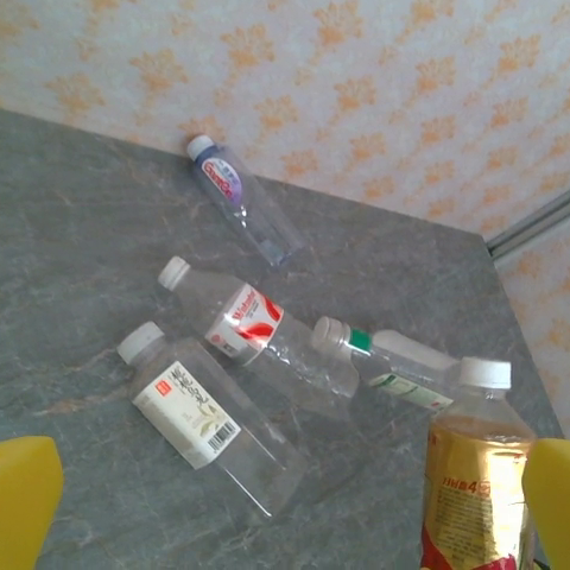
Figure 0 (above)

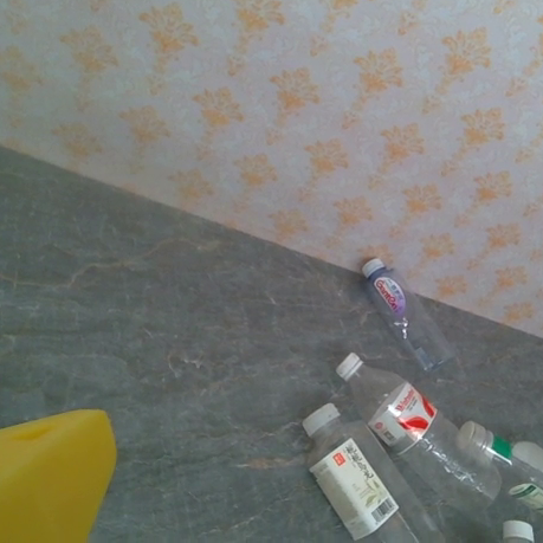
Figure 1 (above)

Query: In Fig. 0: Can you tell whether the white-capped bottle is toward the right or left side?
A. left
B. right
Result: A
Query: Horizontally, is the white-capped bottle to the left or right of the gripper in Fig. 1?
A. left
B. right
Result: B
